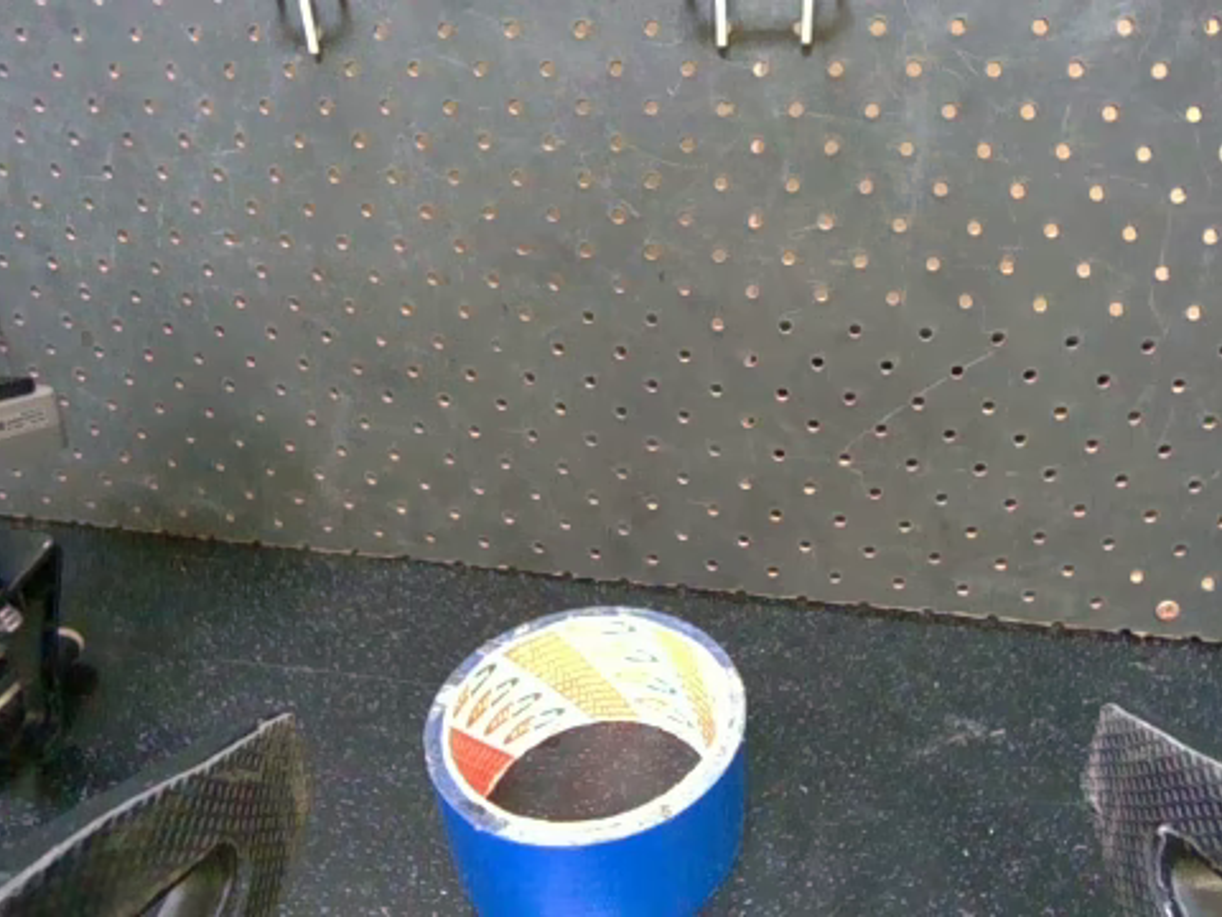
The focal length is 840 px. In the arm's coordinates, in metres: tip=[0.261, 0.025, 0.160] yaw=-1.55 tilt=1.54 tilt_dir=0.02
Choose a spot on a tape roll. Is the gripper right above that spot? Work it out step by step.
Tape roll: at (586, 765)
Going straight down, the gripper lands: below the image
Gap right in the image ≈ -0.042 m
Gap up in the image ≈ 0.124 m
Image right, in the arm's axes = (cos(yaw), sin(yaw)) = (cos(-1.55), sin(-1.55)) = (0.021, -1.000)
Image up, in the arm's axes = (-sin(yaw), cos(yaw)) = (1.000, 0.021)
Move = gap right * image right + gap up * image up = -0.042 * (0.021, -1.000) + 0.124 * (1.000, 0.021) = (0.123, 0.045) m
New position = tip + move = (0.261, 0.025) + (0.123, 0.045) = (0.384, 0.070) m
Distance to move = sqrt(0.123^2 + 0.045^2) = 0.131 m
Lined up (within 0.02 m)? 0.131 >= 0.02, so no
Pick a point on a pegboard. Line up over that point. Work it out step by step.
Pegboard: at (976, 314)
Going straight down, the gripper lands: below the image
Gap right in the image ≈ 0.093 m
Gap up in the image ≈ 0.215 m
Image right, in the arm's axes = (cos(yaw), sin(yaw)) = (cos(-1.55), sin(-1.55)) = (0.021, -1.000)
Image up, in the arm's axes = (-sin(yaw), cos(yaw)) = (1.000, 0.021)
Move = gap right * image right + gap up * image up = 0.093 * (0.021, -1.000) + 0.215 * (1.000, 0.021) = (0.217, -0.088) m
New position = tip + move = (0.261, 0.025) + (0.217, -0.088) = (0.478, -0.063) m
Distance to move = sqrt(0.217^2 + (-0.088)^2) = 0.234 m
Lined up before the move (within 0.02 m)? 0.234 >= 0.02, so no
